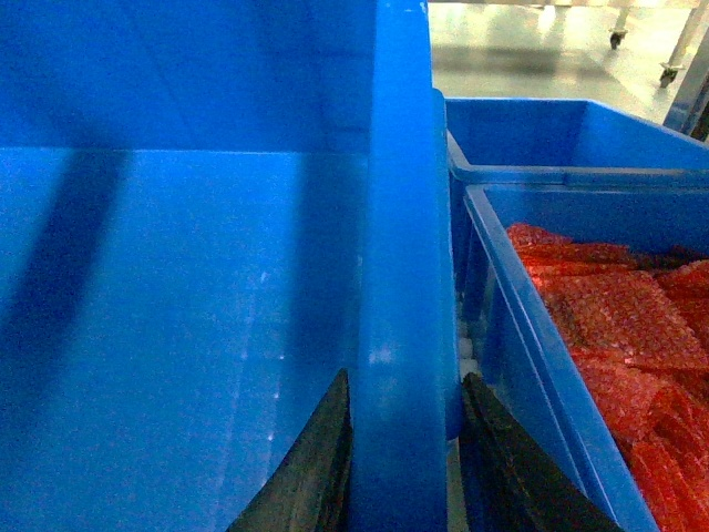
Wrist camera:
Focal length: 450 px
depth of the spot at (228, 253) Answer: 271 millimeters
depth of the spot at (541, 454) Answer: 74 millimeters
depth of the spot at (273, 152) Answer: 300 millimeters
